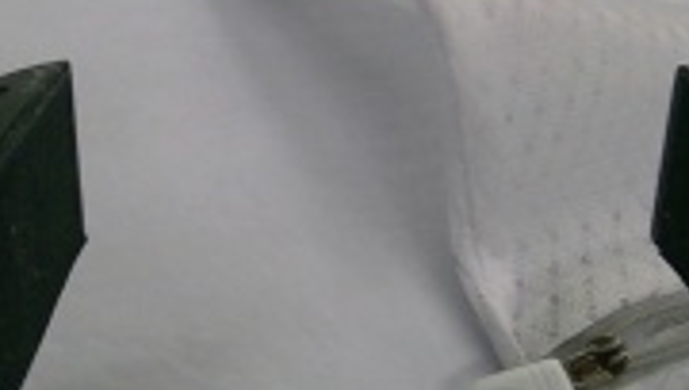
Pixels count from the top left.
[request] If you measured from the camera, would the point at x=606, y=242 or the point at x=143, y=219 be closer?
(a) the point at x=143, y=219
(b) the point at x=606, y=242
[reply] (a)
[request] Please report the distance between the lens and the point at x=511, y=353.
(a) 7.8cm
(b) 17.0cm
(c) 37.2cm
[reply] (b)
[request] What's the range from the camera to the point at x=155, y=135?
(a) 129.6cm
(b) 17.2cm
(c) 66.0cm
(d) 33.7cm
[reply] (b)
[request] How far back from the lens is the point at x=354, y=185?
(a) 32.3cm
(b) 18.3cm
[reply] (b)
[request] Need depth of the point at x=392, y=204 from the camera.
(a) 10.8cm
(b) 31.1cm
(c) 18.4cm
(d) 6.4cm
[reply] (c)
